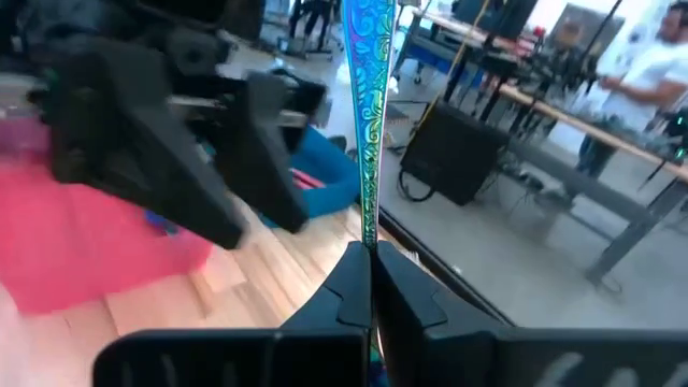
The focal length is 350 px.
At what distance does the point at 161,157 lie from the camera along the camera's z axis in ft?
0.39

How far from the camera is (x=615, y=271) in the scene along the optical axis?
2.52m

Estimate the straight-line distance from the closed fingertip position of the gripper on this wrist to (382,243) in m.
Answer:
0.008

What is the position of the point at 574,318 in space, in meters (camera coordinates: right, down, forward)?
(1.304, 0.688, 1.927)

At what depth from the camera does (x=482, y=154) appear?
7.725ft

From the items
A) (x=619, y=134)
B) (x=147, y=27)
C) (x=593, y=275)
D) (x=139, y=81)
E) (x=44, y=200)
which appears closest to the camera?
(x=139, y=81)

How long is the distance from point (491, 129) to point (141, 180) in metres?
2.49

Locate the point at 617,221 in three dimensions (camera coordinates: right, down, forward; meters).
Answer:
(2.137, 0.204, 2.666)

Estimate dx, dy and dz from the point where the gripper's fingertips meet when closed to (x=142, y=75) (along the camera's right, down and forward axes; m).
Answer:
(-0.081, -0.061, 0.012)

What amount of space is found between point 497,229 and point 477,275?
0.64 m

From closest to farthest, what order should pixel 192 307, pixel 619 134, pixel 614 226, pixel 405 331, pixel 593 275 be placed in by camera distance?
pixel 405 331
pixel 192 307
pixel 619 134
pixel 593 275
pixel 614 226

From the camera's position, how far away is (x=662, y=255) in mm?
2993

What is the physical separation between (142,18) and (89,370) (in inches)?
11.16

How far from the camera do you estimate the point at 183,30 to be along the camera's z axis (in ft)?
0.51

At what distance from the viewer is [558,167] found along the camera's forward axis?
2.33 m

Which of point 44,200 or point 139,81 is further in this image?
point 44,200

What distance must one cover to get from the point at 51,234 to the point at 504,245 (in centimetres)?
243.4

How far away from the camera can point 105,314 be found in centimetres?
32.3

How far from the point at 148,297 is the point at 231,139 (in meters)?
0.27

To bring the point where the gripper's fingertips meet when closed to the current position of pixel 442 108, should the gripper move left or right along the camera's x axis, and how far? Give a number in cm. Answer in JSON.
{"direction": "right", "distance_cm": 68.3}

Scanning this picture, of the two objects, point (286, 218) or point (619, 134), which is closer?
point (286, 218)

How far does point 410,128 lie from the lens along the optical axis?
3.56 meters

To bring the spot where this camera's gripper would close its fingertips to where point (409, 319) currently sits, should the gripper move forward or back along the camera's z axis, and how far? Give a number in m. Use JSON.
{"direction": "back", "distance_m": 0.041}

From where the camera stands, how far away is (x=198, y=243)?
371 millimetres

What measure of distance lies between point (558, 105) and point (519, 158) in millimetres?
418

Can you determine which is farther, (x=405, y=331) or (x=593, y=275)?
(x=593, y=275)

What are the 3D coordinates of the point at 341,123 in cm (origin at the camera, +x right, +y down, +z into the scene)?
(0.0, -51.5, 247.8)
